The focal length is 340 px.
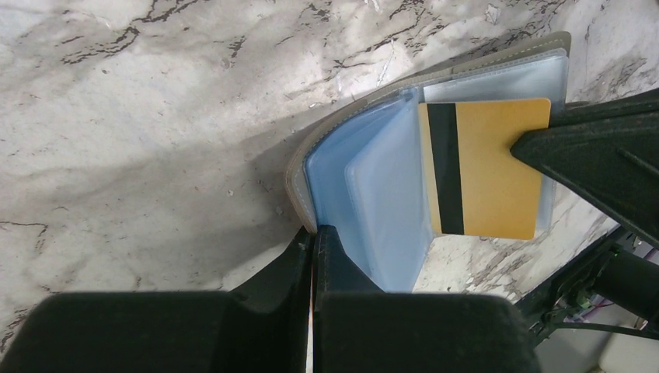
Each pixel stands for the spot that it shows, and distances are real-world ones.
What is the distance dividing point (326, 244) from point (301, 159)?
0.036 metres

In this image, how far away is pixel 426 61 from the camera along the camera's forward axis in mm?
157

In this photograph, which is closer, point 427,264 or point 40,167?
point 40,167

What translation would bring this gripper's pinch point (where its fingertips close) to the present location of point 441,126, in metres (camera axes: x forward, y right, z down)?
(0.003, 0.057, -0.048)

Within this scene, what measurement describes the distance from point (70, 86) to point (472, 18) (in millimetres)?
166

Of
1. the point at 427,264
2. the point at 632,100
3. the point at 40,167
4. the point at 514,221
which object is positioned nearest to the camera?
the point at 40,167

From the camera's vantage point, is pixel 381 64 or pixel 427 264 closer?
pixel 381 64

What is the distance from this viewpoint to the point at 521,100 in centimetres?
13.6

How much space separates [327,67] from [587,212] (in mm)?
345

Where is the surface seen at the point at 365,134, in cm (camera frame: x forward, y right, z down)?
(13.1, 1.3, -2.2)

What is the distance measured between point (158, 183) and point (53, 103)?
0.121 feet

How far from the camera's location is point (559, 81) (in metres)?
0.139

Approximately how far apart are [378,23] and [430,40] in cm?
3.1

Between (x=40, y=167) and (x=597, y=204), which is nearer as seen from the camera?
(x=40, y=167)

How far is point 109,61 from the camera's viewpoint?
0.097 metres

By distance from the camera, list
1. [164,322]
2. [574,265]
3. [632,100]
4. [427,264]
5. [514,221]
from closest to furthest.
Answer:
[164,322]
[632,100]
[514,221]
[427,264]
[574,265]

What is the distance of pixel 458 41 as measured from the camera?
162mm

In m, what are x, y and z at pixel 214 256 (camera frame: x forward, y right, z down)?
(0.140, -0.049, 0.027)

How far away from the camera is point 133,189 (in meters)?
0.114

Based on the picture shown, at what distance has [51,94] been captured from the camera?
93mm

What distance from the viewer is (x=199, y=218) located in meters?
0.130

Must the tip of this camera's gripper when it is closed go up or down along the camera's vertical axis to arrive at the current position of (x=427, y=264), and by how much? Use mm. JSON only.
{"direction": "down", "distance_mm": 31}

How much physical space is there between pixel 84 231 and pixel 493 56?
7.34 inches

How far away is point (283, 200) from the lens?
0.146 metres

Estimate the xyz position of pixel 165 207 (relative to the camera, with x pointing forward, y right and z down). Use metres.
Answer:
(0.121, -0.061, 0.006)

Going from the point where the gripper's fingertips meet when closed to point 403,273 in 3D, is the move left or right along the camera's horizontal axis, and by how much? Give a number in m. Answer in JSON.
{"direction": "right", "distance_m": 0.041}

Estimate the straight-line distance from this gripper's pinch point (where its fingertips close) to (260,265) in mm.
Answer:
30
